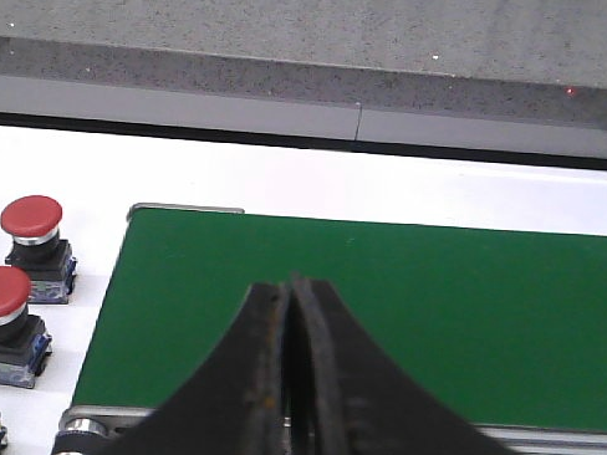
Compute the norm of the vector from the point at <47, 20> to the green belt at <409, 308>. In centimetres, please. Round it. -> About 43 cm, straight-line.
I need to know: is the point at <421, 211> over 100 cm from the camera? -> nope
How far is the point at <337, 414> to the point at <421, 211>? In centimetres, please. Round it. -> Looks like 49 cm.
